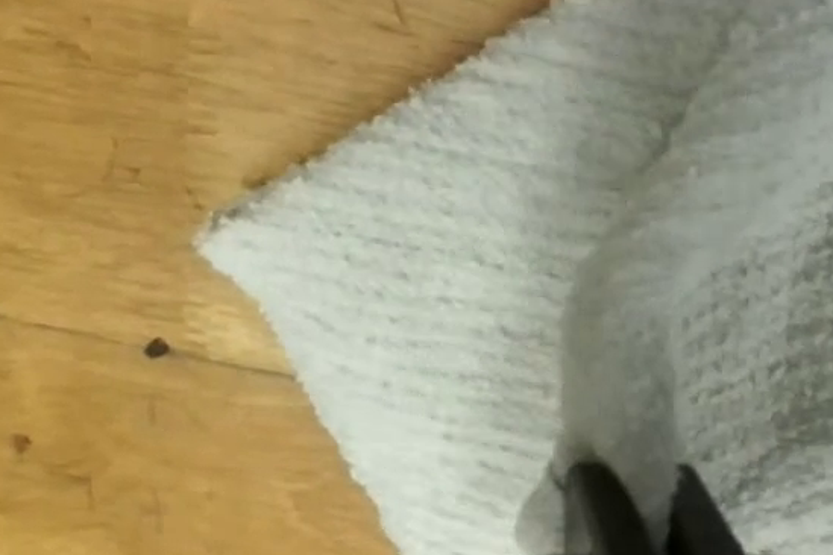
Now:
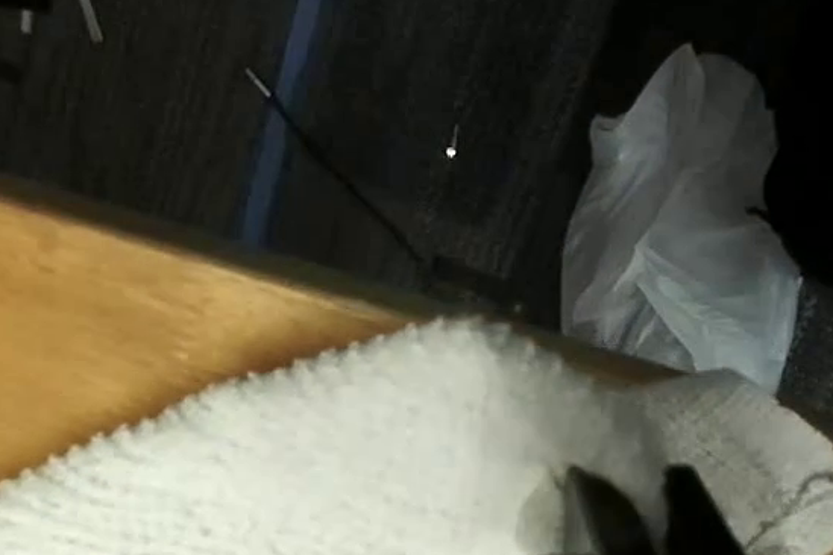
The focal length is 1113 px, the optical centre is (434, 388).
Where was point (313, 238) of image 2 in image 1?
hidden
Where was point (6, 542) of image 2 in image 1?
[455, 117]
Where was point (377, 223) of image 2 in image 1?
hidden
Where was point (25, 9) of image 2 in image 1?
out of view
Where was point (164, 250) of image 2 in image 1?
out of view
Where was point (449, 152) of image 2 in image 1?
out of view
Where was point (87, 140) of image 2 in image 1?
out of view
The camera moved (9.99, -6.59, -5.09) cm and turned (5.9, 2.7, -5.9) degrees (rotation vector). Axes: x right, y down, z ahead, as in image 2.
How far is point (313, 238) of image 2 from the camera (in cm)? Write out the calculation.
Match in image 1: hidden, so can't triangulate
Depth ≈ 121.8 cm
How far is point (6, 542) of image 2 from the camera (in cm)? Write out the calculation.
Match in image 1: (455, 117)
Lens distortion: small
Without the rotation = (455, 117) rotated by (-5.9, -2.7, 5.9) degrees = (424, 237)
Shift in x = 424 - 6 = 418 px
Pixels from centre = 424 - 434 = -10 px
Depth = (focal length * move right - pixels from centre * move ahead) / shift = (1113 * 9.99 - (-10) * (-5.09)) / 418 = (11118.87 - 50.9) / 418 = 11067.97 / 418 = 26.5 cm
